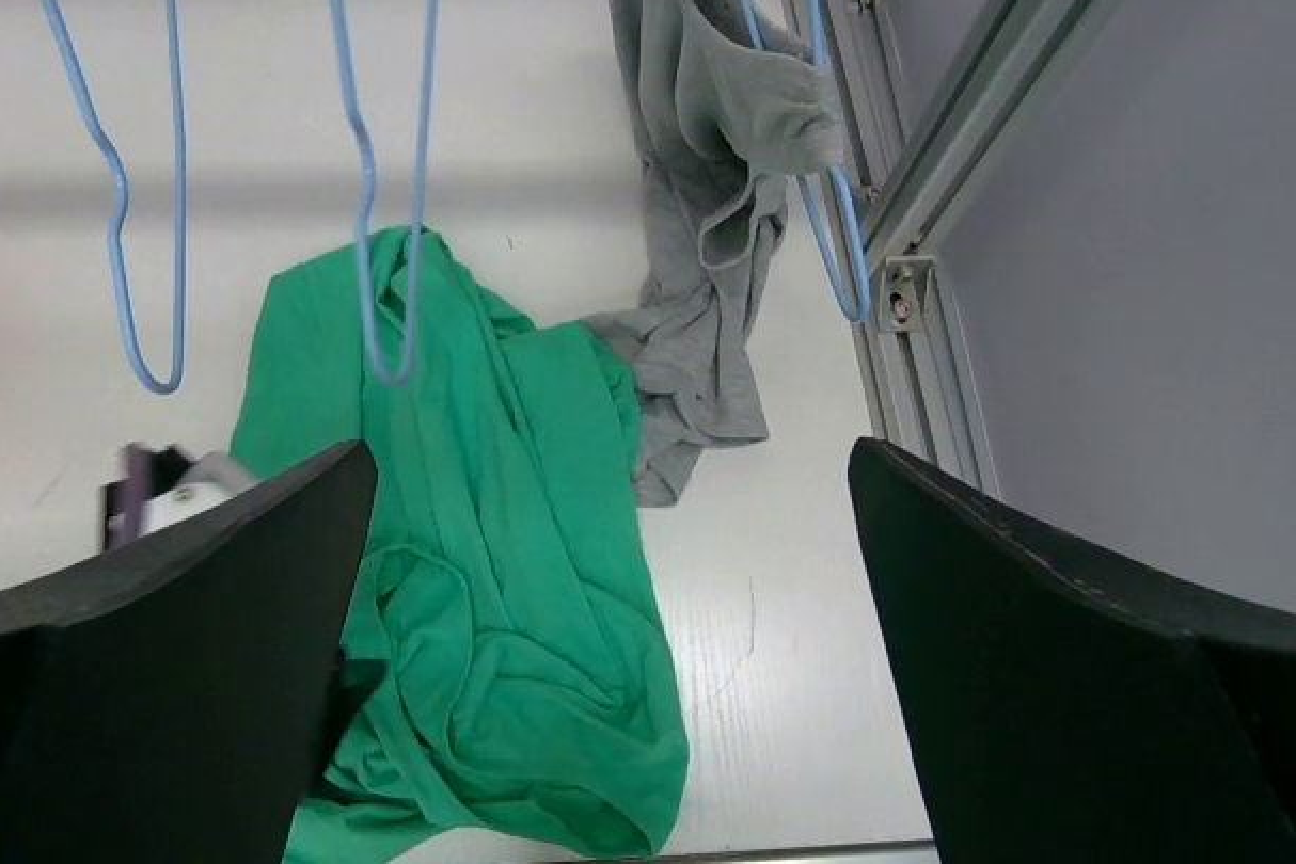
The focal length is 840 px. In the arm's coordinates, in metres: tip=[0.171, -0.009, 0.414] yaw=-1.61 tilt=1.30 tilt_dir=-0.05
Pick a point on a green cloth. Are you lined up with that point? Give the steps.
Green cloth: pixel (524, 717)
Where the gripper would land, going straight down: (593, 653)
Offset right in the image: about -0.040 m
Offset up in the image: about -0.036 m
Image right, in the arm's axes = (cos(yaw), sin(yaw)) = (cos(-1.61), sin(-1.61)) = (-0.039, -0.999)
Image up, in the arm's axes = (-sin(yaw), cos(yaw)) = (0.999, -0.039)
Move = offset right * image right + offset up * image up = -0.040 * (-0.039, -0.999) + (-0.036) * (0.999, -0.039) = (-0.034, 0.041) m
Goal = tip + move = (0.171, -0.009) + (-0.034, 0.041) = (0.137, 0.032) m
Distance to move = sqrt((-0.034)^2 + 0.041^2) = 0.053 m
Lined up (within 0.02 m)? 0.053 >= 0.02, so no
